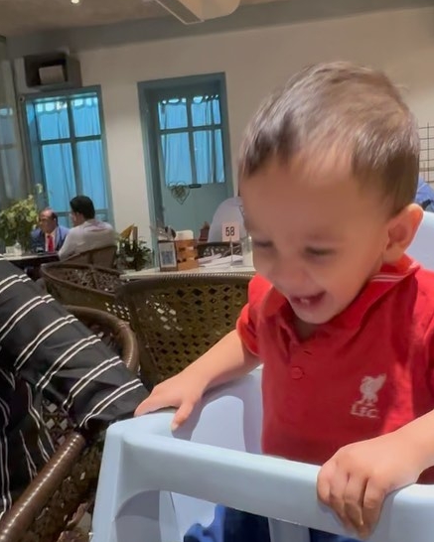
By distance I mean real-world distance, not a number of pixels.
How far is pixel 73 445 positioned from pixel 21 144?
23.8 ft

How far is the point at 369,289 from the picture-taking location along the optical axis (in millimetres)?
710

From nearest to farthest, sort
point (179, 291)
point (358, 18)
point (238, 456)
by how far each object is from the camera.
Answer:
1. point (238, 456)
2. point (179, 291)
3. point (358, 18)

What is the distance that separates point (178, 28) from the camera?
6.90 metres

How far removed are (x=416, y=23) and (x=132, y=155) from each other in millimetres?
3177

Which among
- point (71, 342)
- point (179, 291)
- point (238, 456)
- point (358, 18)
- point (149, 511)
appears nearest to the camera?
point (238, 456)

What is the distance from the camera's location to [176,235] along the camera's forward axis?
3200mm

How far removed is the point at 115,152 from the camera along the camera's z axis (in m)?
7.22

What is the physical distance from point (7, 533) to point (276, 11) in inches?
260

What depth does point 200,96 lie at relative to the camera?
282 inches

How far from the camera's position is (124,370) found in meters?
0.86

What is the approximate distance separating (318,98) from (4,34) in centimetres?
756

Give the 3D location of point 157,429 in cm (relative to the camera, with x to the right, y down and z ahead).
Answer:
(-6, 17, 68)

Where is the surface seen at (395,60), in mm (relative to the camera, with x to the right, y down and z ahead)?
(1751, -2047, 6324)

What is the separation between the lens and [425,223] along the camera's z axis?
901mm

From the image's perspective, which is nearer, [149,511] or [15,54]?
[149,511]

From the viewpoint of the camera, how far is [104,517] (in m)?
0.64

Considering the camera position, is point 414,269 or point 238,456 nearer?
point 238,456

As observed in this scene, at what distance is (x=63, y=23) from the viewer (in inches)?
279

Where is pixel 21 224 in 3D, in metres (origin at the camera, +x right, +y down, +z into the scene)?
(-2.07, -0.47, 7.06)

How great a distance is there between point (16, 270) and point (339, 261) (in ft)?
1.74

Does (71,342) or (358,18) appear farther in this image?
(358,18)

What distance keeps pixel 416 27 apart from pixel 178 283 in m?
5.56
